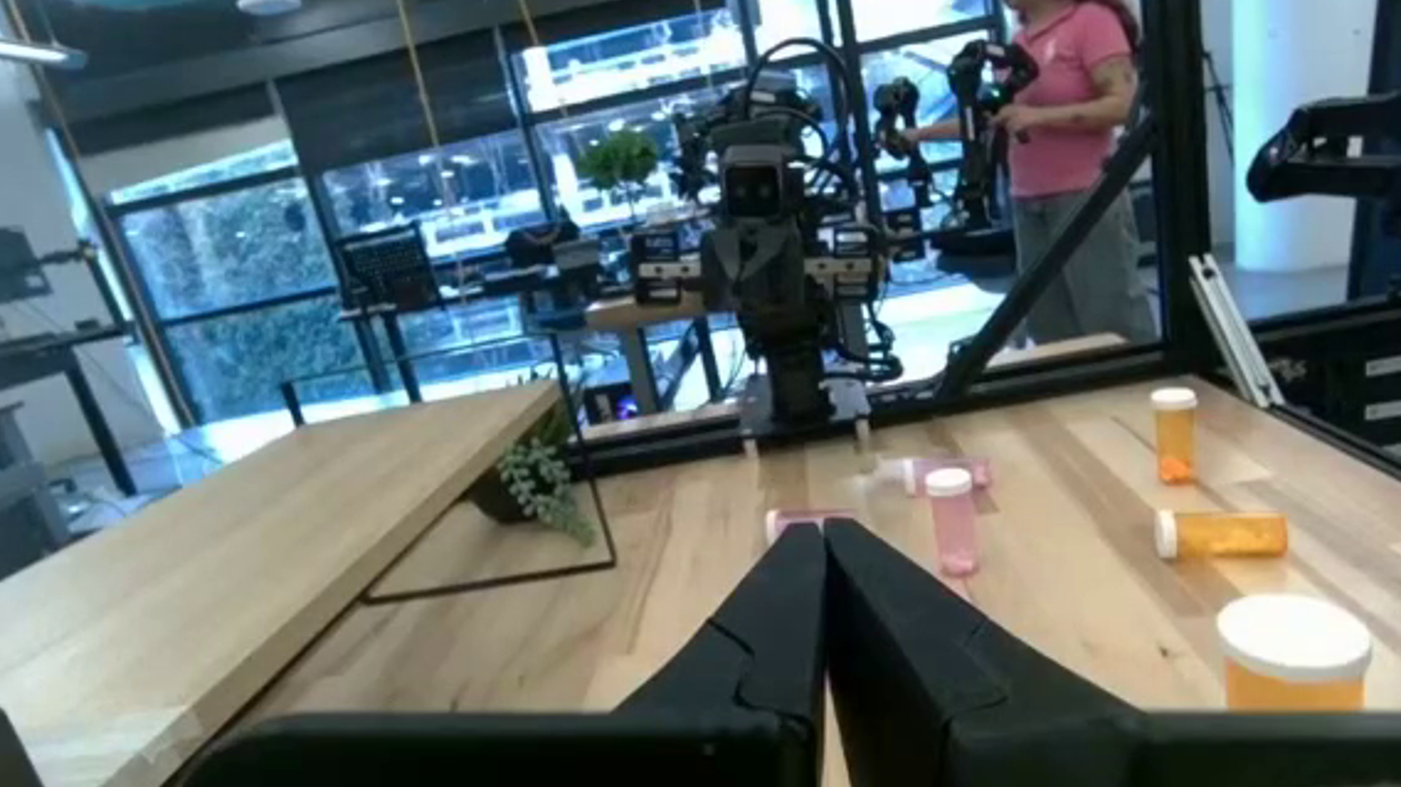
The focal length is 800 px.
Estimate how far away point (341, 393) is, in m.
4.327
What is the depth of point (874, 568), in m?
0.088
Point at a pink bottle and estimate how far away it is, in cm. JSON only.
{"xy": [950, 484], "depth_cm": 46.5}
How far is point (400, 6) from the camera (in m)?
3.786
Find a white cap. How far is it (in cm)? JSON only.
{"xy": [1296, 640], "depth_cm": 27.3}
